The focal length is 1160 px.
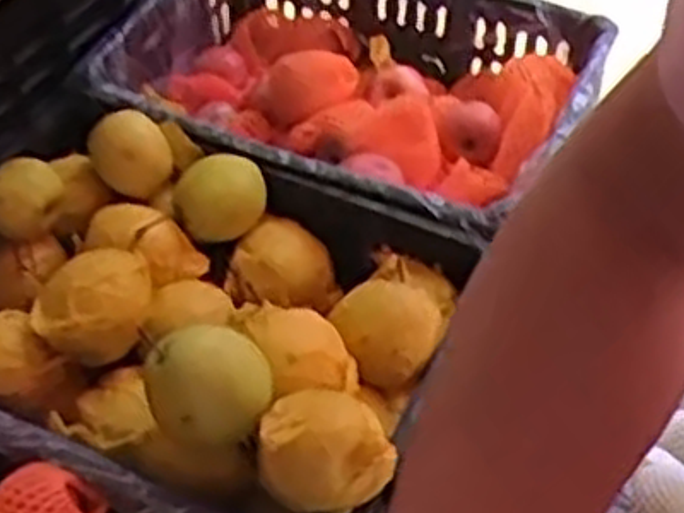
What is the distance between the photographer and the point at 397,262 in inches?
40.51

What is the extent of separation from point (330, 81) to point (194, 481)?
1.873ft

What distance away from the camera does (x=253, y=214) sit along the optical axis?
1152 millimetres

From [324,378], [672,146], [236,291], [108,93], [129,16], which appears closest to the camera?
[672,146]

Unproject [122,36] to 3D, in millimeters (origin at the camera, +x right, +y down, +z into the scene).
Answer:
(-247, -248, 1319)

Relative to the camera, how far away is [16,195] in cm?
111.9

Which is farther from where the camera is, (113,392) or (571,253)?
(113,392)

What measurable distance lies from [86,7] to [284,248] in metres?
0.39

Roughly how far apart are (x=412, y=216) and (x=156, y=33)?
0.46m

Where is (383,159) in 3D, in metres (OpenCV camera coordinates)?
(0.045, -0.104, 1.237)

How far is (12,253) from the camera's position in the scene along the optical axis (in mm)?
1141

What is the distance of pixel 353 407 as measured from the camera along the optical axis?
0.89m

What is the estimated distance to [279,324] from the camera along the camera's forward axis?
96.6 cm

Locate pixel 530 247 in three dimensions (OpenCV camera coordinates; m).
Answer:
(0.068, -0.003, 0.415)

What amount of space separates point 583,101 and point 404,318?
0.38 meters

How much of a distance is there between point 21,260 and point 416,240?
1.247 feet

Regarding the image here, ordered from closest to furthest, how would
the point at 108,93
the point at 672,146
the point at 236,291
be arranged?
the point at 672,146 → the point at 236,291 → the point at 108,93

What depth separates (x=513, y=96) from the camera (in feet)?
4.15

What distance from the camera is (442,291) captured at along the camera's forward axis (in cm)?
104.4

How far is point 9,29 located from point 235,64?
34.0 cm

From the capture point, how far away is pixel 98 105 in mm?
1230

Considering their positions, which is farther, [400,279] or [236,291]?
[236,291]

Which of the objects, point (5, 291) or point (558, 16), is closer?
point (5, 291)
